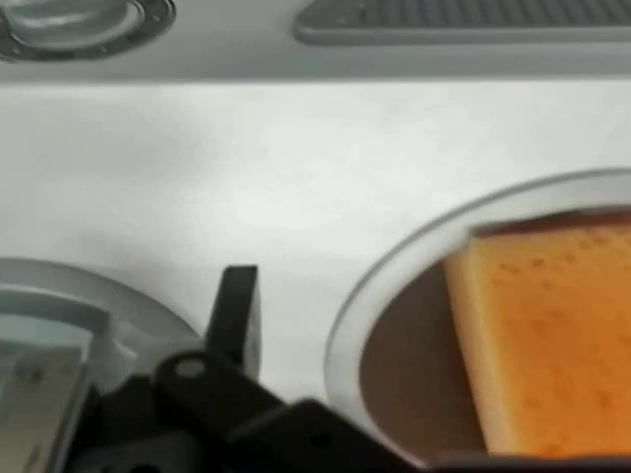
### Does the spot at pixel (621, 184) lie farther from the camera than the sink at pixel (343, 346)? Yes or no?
No

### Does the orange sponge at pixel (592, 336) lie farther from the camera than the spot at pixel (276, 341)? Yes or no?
No

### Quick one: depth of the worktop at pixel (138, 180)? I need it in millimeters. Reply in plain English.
The z-distance from the camera to the worktop at pixel (138, 180) is 211 mm.

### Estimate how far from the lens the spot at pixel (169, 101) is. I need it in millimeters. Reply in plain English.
The camera sees the spot at pixel (169, 101) at a depth of 196 mm.

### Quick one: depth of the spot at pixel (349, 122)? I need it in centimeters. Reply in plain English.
The distance between the lens and the spot at pixel (349, 122) is 19.9 cm.

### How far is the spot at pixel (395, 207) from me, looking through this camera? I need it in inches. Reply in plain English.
The range from the camera to the spot at pixel (395, 207) is 8.5 in.

